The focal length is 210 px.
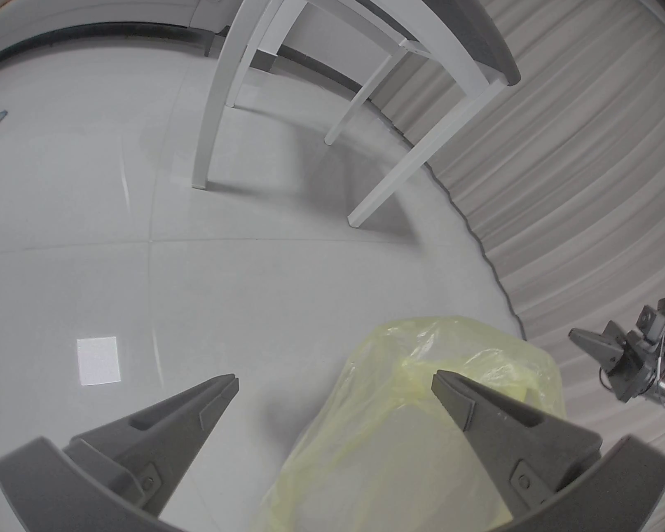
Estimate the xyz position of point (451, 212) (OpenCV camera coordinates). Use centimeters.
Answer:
(71.9, -32.3, 117.7)

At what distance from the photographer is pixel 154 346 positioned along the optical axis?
0.183 m

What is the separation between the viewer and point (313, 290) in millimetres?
345

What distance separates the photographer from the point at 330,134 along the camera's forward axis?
0.643m

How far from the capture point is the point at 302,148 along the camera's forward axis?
1.836 ft

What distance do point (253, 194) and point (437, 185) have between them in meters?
1.376

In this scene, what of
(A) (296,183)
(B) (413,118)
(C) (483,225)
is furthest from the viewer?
(B) (413,118)

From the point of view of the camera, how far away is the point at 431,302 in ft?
1.761

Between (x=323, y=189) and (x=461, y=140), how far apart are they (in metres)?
1.347

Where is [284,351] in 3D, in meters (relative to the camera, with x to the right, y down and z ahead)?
(-0.063, 0.114, 0.270)

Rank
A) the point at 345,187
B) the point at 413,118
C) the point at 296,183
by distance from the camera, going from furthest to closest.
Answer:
the point at 413,118, the point at 345,187, the point at 296,183

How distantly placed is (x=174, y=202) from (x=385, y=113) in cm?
194.9

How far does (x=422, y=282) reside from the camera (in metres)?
0.557

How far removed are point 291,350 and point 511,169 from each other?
1511 mm

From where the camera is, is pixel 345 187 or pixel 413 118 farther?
pixel 413 118

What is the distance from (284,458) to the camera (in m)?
0.196

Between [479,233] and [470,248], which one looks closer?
[470,248]

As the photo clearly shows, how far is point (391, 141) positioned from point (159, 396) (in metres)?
1.522

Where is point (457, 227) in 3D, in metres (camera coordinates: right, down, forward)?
(0.695, -0.216, 1.088)

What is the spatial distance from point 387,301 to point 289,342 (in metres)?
0.234

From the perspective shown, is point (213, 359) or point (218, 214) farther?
point (218, 214)

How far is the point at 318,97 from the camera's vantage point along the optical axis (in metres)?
0.957

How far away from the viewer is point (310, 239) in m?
0.400
